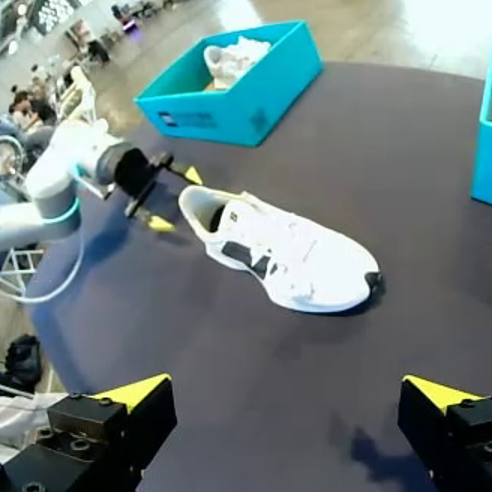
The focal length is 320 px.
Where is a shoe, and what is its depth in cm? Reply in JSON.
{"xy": [279, 246], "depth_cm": 37.7}
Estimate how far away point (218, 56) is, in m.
0.689
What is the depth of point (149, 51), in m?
4.066
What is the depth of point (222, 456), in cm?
36.0
